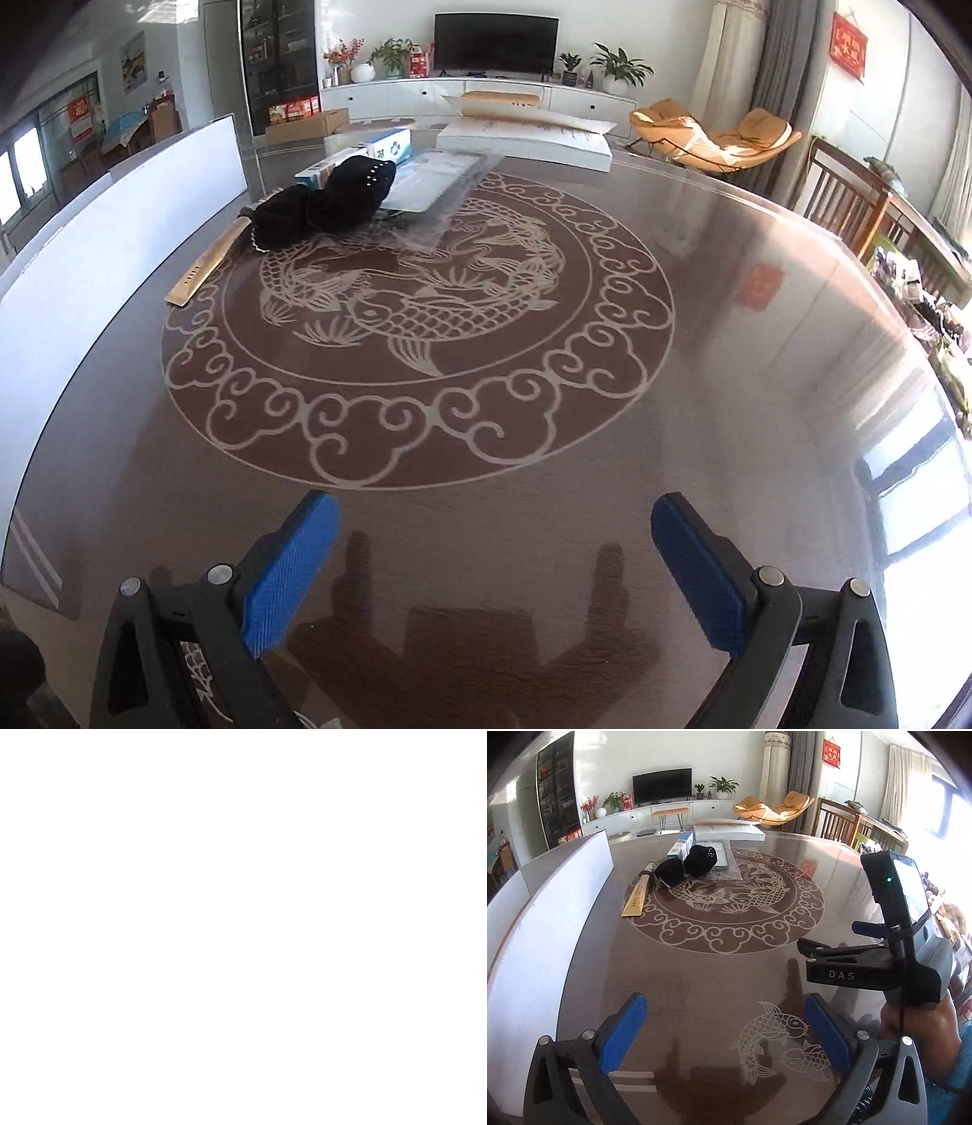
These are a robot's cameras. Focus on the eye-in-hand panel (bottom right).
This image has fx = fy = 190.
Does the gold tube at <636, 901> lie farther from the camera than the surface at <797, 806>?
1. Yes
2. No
2

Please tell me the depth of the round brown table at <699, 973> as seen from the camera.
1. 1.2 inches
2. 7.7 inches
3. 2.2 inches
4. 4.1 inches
2

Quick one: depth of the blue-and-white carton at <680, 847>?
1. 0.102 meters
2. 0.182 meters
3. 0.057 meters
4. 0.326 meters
4

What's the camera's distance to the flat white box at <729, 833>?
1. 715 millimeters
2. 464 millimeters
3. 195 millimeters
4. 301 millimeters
2

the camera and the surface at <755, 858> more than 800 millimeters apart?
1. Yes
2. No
2

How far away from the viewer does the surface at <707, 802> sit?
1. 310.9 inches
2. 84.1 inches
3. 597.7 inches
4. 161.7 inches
2

